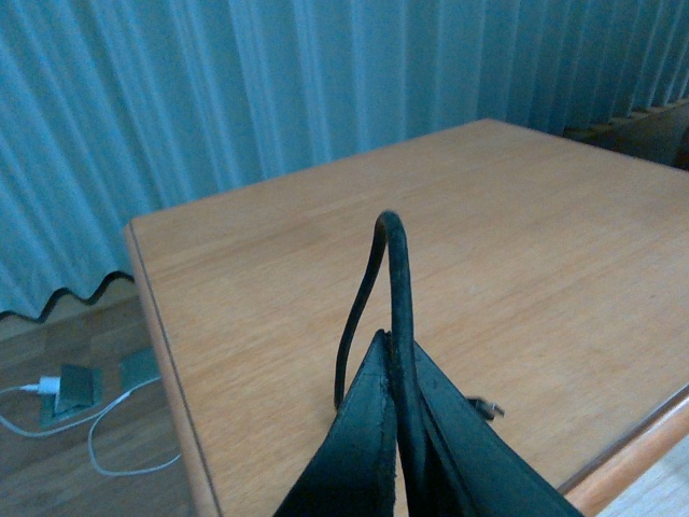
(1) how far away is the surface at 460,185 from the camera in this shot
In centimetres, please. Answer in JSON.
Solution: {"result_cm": 42.9}
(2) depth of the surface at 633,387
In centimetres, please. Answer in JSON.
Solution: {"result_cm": 21.1}
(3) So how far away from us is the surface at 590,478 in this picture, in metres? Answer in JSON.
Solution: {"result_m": 0.177}
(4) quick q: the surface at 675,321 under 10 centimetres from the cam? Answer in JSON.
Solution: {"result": false}
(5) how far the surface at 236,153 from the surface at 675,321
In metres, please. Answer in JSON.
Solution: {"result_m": 1.145}
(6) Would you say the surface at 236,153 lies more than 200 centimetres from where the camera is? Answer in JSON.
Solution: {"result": false}
